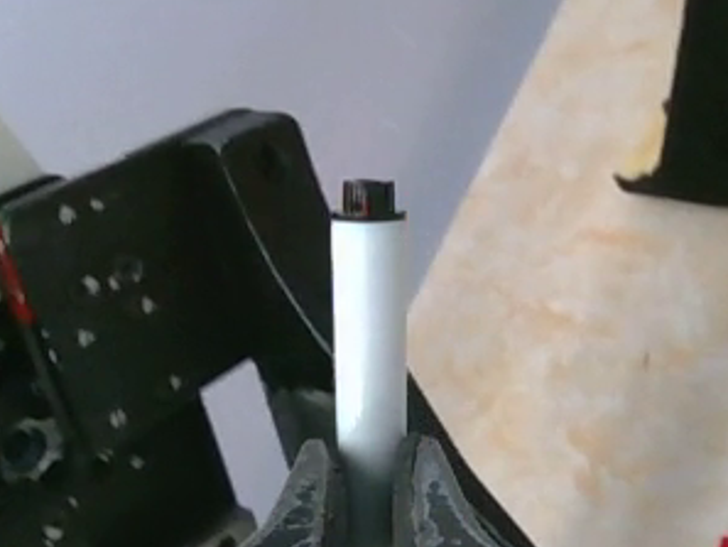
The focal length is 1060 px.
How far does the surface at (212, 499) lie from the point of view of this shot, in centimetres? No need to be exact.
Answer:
23 cm from the camera.
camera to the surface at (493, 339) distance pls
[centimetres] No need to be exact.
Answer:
61 cm or so.
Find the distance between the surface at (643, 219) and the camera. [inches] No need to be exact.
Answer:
Approximately 22 in.
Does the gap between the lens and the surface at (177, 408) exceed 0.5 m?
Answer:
No
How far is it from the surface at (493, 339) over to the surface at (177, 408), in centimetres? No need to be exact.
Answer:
Roughly 40 cm.
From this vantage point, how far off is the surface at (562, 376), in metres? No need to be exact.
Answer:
Depth: 0.55 m.
